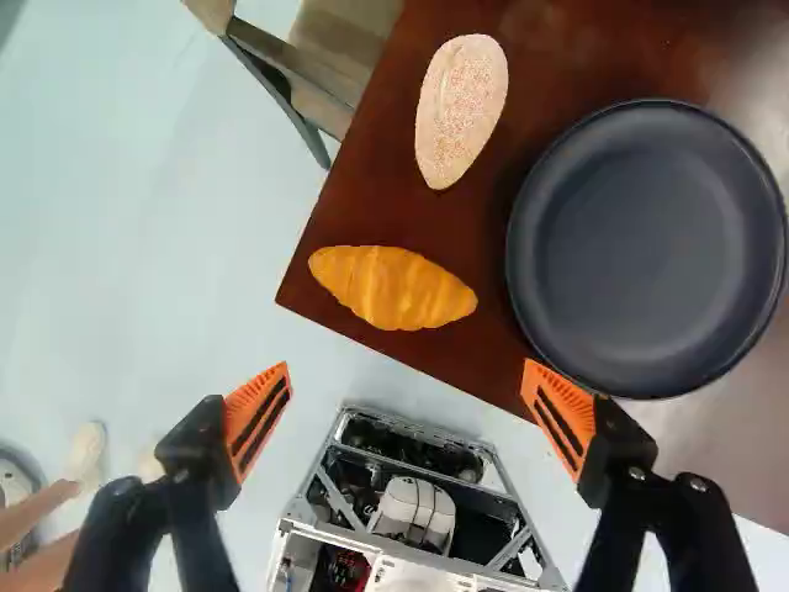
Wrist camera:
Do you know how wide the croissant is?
about 2.7 inches
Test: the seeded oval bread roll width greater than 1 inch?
yes
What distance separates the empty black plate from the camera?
about 10.2 inches
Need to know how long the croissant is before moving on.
about 4.8 inches
